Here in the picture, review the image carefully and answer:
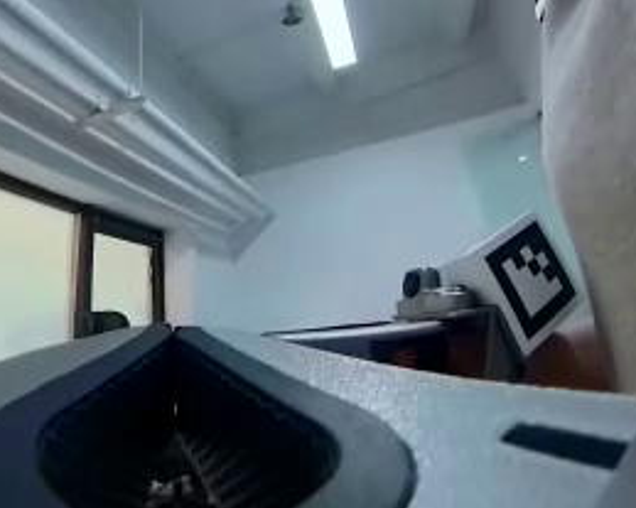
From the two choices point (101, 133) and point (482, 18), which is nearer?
point (101, 133)

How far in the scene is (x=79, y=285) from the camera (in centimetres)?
191.5

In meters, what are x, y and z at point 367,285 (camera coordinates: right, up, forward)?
(0.411, -0.269, 3.374)

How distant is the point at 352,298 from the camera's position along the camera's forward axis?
133.12 inches

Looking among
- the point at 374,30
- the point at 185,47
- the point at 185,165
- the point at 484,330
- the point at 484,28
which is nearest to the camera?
the point at 484,330

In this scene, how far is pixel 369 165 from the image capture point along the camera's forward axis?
354.3cm

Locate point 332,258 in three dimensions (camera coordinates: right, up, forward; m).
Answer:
(0.130, -0.044, 3.468)

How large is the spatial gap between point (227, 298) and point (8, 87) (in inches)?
100.48

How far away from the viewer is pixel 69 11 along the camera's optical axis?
1.469 meters

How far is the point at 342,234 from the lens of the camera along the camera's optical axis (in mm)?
3491

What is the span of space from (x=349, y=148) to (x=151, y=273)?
2165 mm

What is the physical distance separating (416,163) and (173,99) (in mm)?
2223

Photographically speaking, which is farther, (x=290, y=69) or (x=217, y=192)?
(x=290, y=69)

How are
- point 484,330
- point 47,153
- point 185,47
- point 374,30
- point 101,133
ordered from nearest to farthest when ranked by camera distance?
point 484,330, point 47,153, point 101,133, point 185,47, point 374,30

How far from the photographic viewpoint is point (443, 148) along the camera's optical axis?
3.437 metres

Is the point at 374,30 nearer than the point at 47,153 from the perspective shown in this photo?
No

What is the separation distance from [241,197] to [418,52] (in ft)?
7.785

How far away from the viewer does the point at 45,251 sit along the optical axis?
67.62 inches

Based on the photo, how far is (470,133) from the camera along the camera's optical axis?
3.403 m

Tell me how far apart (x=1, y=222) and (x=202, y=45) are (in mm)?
2178

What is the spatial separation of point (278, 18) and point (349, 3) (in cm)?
60.9

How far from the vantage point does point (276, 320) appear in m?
3.452

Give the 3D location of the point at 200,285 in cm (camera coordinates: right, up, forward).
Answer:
(-88.7, -27.4, 287.4)
